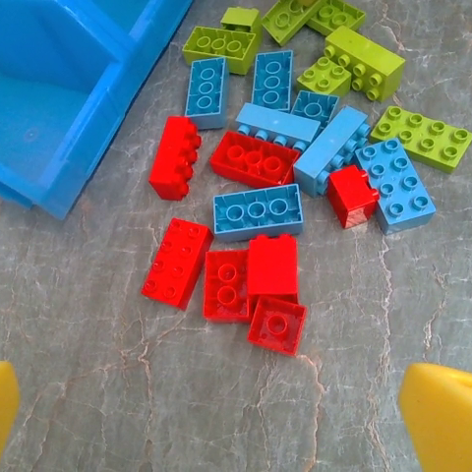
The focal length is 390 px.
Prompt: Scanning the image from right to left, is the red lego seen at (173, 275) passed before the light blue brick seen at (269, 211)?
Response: No

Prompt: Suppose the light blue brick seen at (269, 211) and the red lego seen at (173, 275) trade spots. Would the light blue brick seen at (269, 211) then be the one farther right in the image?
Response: No

